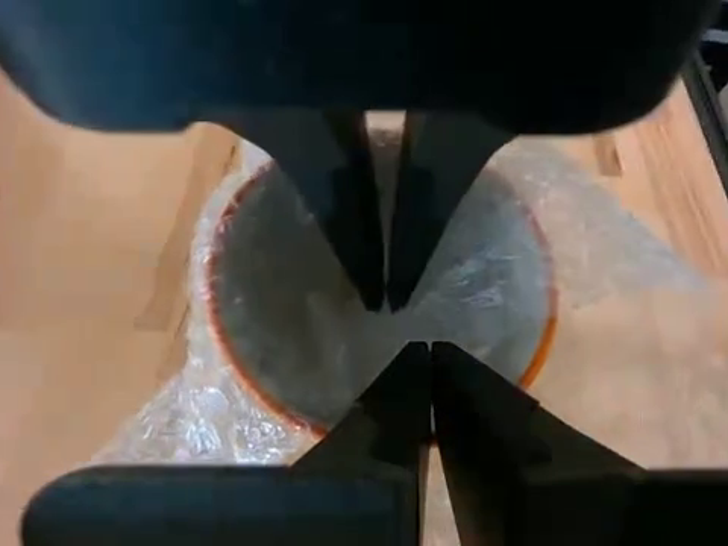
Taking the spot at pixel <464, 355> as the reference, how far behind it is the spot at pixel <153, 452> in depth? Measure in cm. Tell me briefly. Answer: About 9.7 cm.
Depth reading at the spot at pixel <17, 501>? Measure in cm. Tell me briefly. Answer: The spot at pixel <17, 501> sits about 18.3 cm away.
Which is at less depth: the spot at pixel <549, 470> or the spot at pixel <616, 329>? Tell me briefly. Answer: Should be the spot at pixel <549, 470>.
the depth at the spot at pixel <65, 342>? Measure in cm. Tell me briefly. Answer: Looks like 21.1 cm.
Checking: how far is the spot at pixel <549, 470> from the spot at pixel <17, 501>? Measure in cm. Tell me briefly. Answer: Roughly 20.6 cm in a straight line.
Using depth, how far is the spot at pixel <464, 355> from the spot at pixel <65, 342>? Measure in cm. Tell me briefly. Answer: Somewhere around 18.6 cm.
